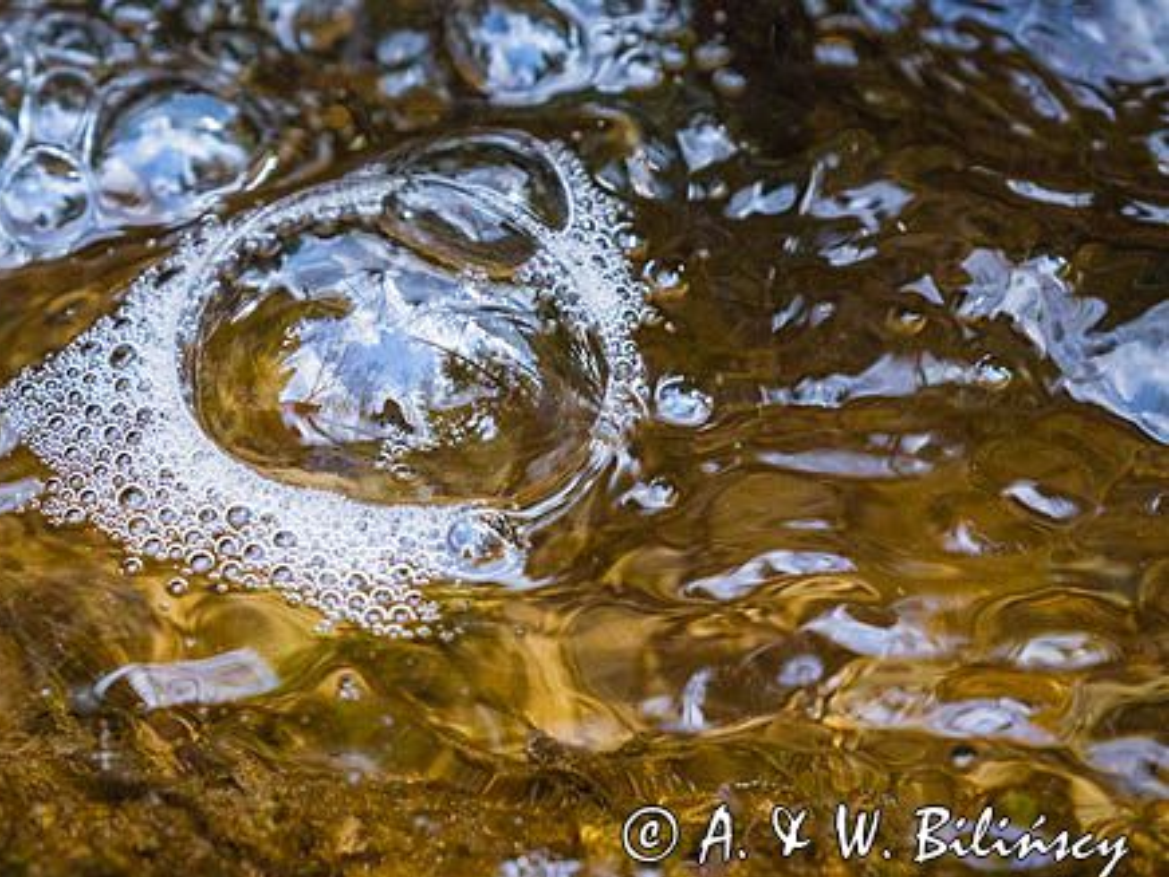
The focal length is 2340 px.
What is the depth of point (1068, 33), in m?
0.36
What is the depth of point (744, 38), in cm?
36.8
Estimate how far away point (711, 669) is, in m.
0.32
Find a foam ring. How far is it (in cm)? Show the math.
Position in the image: (248, 510)
Edge pixels: (38, 500), (644, 307)
Size in pixels = √((644 − 38)² + (500 − 307)²) = 636 px
True size ≈ 9.0 cm
Distance = focal length × true size / size in pixels = 2340 × 9.0 / 636 = 33.1 cm
